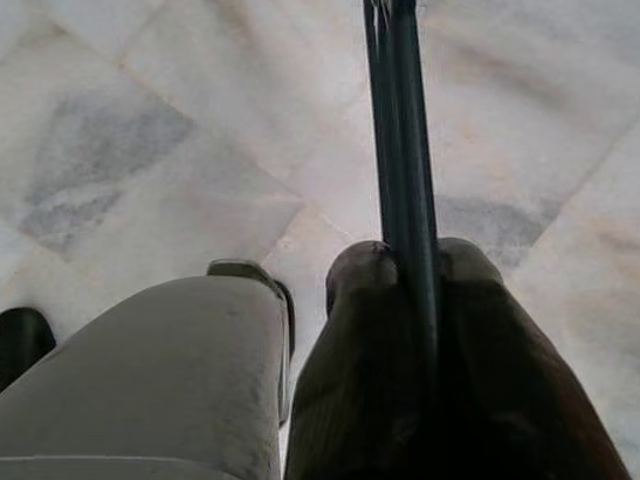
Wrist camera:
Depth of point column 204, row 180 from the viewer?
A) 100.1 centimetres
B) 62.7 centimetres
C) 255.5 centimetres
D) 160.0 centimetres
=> B)
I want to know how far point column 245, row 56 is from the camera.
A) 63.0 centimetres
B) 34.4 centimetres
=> A)
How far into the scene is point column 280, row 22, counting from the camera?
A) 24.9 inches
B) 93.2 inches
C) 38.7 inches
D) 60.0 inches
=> A)
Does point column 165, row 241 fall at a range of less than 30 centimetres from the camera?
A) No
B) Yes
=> A)
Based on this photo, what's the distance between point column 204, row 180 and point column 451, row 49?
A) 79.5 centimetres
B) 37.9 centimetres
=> B)
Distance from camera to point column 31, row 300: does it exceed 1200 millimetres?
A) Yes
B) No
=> B)
